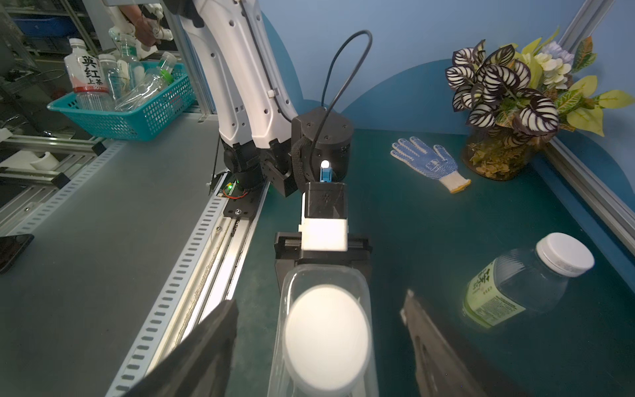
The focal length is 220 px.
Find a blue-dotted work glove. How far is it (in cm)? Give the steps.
Location: (433, 163)
Endpoints: (399, 139), (469, 183)
Span in pixels = √((469 - 399)² + (183 - 139)²) = 83 px
Real span ≈ 23.0 cm
Distance = focal length · real span / span in pixels = 220 · 23.0 / 83 = 61.0 cm
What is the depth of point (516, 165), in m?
0.565
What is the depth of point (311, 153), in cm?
25.2
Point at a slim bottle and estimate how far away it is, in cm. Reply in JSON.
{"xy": [521, 283], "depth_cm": 27.1}
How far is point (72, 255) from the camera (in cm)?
44.5
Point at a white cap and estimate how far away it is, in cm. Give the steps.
Location: (567, 257)
Endpoints: (553, 270), (576, 240)
Span in pixels = √((576 - 553)² + (270 - 240)²) = 38 px
Real span ≈ 4.1 cm
Distance = focal length · real span / span in pixels = 220 · 4.1 / 38 = 23.7 cm
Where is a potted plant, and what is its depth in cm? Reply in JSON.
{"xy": [519, 93], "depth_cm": 41.4}
